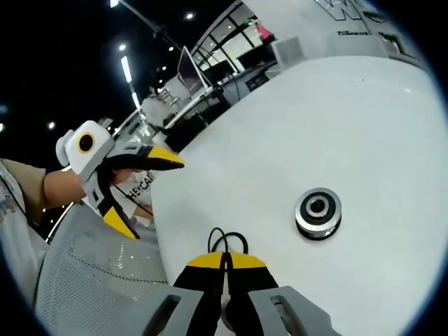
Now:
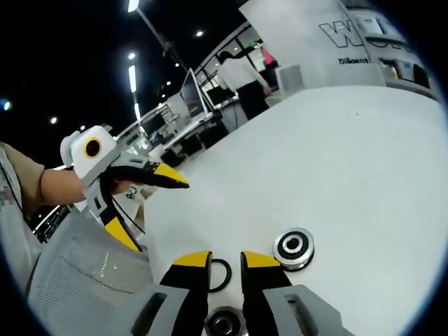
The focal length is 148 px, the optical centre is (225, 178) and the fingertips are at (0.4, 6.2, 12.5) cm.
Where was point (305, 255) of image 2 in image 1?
[332, 220]
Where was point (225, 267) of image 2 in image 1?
[241, 241]
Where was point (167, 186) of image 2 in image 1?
[163, 168]
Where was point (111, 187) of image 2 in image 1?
[110, 178]
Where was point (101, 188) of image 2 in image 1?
[98, 181]
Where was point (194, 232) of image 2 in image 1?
[198, 209]
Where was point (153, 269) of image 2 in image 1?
[162, 252]
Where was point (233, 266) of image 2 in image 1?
[249, 239]
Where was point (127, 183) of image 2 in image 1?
[125, 171]
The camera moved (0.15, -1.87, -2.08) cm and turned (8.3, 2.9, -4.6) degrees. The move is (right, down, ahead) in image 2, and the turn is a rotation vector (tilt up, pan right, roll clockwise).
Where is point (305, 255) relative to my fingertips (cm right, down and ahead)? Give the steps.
In image 1: (332, 220)
Lens distortion: too large to triangulate
Estimated depth ≈ 10.7 cm
Right of the camera ≈ 7.2 cm
Down from the camera ≈ 6.9 cm
Offset = (right, down, depth) - fingertips = (7.2, 6.9, 10.7) - (0.4, 6.2, 12.5) = (6.8, 0.7, -1.8) cm
If I closed now, would that point be between the fingertips? no
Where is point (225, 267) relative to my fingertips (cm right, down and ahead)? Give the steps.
In image 1: (241, 241)
Lens distortion: too large to triangulate
Estimated depth ≈ 15.1 cm
Right of the camera ≈ 0.0 cm
Down from the camera ≈ 10.4 cm
Offset = (right, down, depth) - fingertips = (0.0, 10.4, 15.1) - (0.4, 6.2, 12.5) = (-0.4, 4.2, 2.6) cm
If I closed now, would that point be between the fingertips? no
